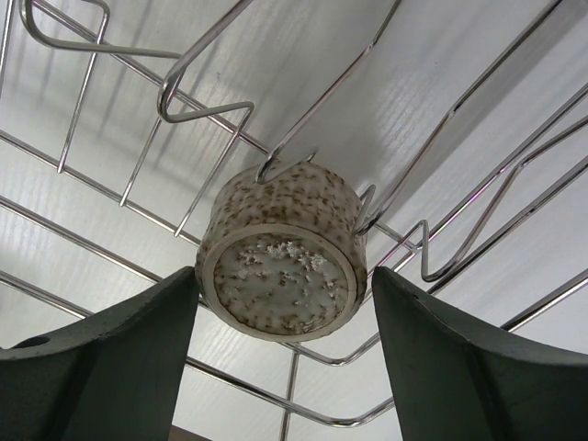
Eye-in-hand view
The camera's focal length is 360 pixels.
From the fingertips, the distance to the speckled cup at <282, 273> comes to 0.014 meters.
